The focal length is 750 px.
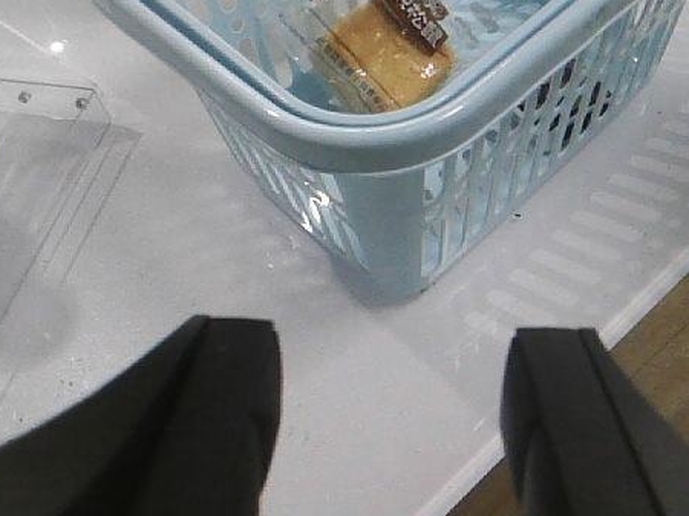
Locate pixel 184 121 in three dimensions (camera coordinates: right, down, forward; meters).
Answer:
(-0.113, -0.097, 0.538)

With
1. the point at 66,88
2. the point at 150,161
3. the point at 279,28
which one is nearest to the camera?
the point at 279,28

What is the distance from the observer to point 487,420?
0.40 m

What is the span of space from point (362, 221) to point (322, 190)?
29 mm

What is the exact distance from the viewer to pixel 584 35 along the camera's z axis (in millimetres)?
292

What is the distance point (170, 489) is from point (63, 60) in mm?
569

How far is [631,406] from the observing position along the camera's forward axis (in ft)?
0.30

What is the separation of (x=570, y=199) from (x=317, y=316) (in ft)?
0.56

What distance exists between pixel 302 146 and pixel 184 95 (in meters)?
0.30

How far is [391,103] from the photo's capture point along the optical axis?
456 mm

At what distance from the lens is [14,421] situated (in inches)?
17.12

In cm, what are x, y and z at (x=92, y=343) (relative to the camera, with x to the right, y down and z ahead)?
(-14.5, 4.9, 45.4)

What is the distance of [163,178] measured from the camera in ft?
1.68

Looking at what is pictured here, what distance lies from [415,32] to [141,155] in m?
0.21

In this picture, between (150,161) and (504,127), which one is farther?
(150,161)

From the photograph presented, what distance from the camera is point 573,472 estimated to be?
0.267 feet

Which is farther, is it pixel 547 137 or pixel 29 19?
pixel 29 19

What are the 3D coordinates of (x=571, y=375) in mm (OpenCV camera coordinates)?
(30, 16, 100)

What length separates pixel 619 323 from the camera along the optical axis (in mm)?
415

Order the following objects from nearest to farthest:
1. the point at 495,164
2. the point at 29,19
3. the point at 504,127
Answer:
the point at 504,127 < the point at 495,164 < the point at 29,19

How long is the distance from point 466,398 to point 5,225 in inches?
12.54

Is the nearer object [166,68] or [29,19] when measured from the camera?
[166,68]

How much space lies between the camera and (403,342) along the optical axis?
0.43m
